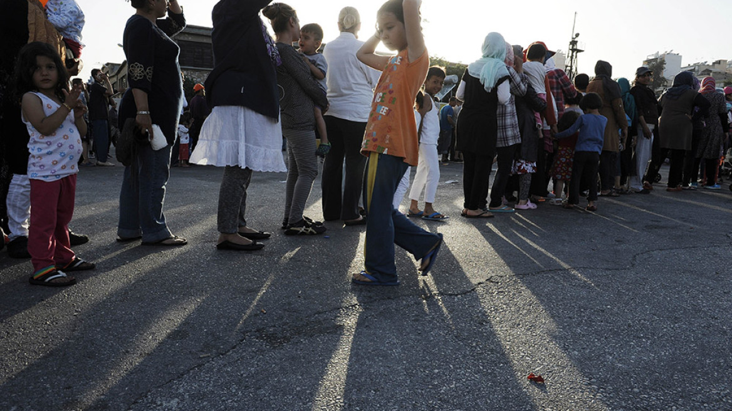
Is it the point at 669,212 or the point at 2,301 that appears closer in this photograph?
the point at 2,301

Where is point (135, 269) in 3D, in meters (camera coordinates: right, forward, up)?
(-1.53, 3.33, -0.43)

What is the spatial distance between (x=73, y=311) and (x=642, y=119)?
27.2ft

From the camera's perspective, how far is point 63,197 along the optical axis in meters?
3.18

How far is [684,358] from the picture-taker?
7.38 ft

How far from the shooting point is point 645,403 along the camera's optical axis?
186 centimetres

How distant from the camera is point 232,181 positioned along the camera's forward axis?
3.73 m

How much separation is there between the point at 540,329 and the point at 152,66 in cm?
312

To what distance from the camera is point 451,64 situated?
49.3 metres

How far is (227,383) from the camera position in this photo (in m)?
1.92

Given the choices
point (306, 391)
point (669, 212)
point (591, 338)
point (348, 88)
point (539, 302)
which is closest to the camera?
point (306, 391)

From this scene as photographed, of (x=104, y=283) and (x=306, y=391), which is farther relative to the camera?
(x=104, y=283)

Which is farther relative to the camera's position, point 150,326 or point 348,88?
point 348,88

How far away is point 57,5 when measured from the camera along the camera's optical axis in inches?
152

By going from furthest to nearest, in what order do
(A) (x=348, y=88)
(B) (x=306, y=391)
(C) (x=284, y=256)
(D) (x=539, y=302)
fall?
1. (A) (x=348, y=88)
2. (C) (x=284, y=256)
3. (D) (x=539, y=302)
4. (B) (x=306, y=391)

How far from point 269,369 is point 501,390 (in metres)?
0.92

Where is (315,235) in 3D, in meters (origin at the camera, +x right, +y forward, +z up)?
(-0.45, 4.52, -0.27)

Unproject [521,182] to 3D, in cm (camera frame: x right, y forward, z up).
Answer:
(201, 647, 30)

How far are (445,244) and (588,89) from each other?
4.48m

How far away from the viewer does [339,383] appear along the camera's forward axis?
1.95m

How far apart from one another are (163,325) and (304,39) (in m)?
3.15

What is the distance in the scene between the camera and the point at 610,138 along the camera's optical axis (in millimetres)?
7246

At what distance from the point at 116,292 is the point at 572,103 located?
6.16m
